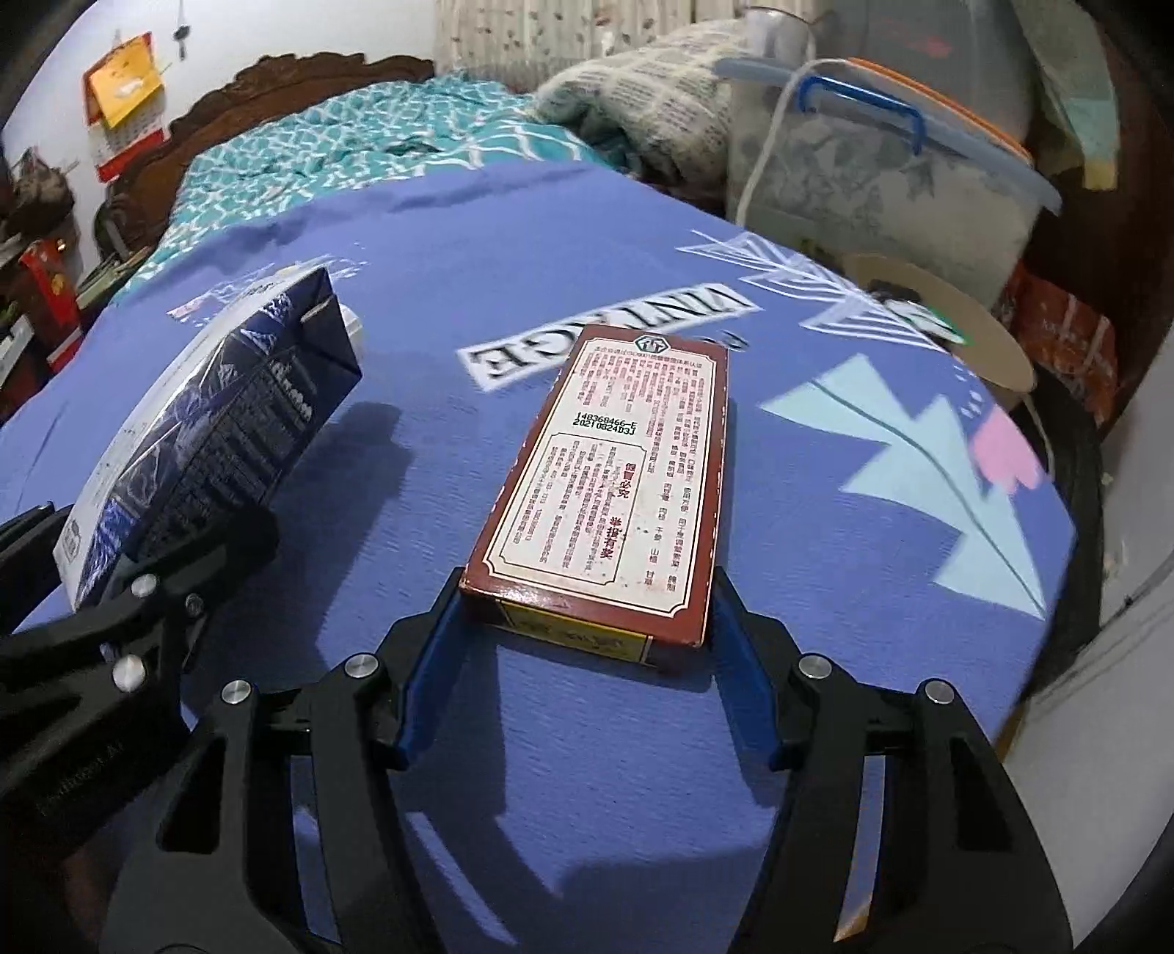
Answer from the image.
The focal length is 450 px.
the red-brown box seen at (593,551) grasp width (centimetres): 5.5
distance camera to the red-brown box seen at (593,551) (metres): 0.104
